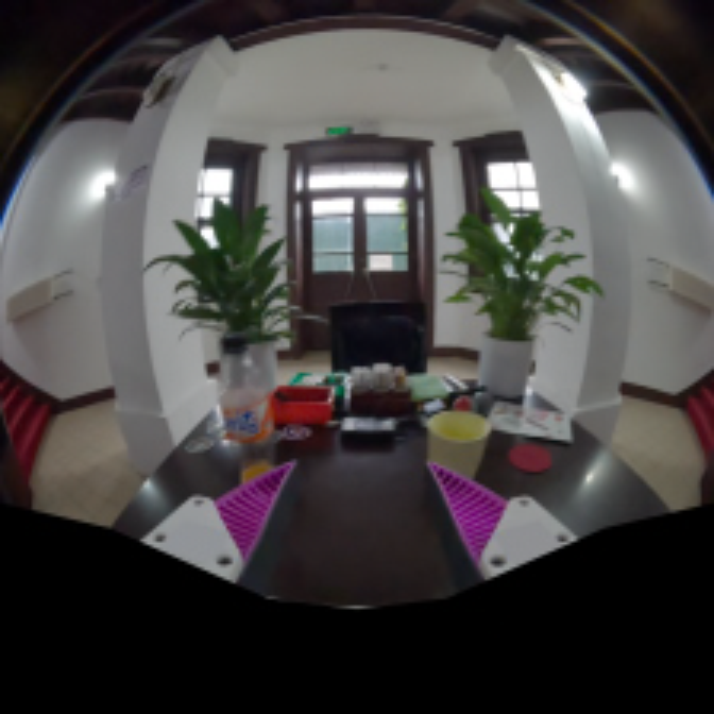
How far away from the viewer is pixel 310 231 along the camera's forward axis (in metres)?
4.193

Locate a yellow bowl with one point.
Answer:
(460, 428)

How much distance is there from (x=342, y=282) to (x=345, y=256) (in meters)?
0.424

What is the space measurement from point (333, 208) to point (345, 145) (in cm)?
113.4

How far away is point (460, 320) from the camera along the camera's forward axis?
4063 millimetres

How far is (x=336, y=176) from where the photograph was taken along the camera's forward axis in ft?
12.827

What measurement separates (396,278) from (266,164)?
9.649 ft

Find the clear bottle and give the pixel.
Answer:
[247,390]

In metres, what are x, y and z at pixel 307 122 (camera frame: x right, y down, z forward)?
(-0.805, -3.662, 3.135)

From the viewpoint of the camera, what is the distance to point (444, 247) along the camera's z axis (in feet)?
12.503

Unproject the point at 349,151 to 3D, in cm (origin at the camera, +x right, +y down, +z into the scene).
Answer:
(-15.5, -324.8, 354.8)

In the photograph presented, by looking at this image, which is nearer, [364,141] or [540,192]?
[540,192]

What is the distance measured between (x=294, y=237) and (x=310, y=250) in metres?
0.445

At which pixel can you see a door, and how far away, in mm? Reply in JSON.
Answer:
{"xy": [358, 218], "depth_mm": 4113}

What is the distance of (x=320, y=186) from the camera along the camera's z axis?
3.962 meters

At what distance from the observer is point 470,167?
3.305m

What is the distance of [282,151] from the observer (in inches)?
136.37

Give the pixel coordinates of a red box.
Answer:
(301, 406)

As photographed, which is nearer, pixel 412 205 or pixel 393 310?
pixel 393 310

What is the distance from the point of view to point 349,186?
12.982 feet
